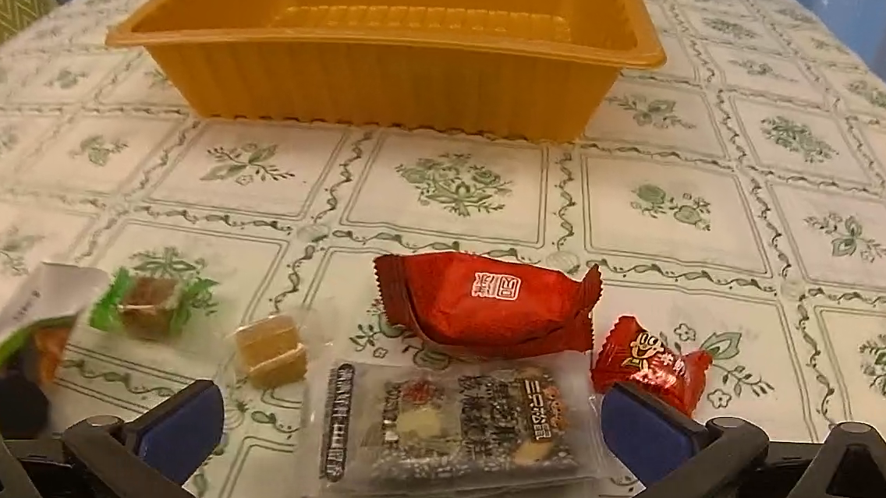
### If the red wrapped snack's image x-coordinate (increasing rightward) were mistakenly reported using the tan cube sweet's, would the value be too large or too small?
too small

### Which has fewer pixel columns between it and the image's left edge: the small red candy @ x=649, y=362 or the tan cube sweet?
the tan cube sweet

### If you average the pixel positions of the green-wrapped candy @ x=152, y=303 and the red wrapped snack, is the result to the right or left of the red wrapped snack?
left

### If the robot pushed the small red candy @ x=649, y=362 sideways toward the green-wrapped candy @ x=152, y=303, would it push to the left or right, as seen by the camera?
left

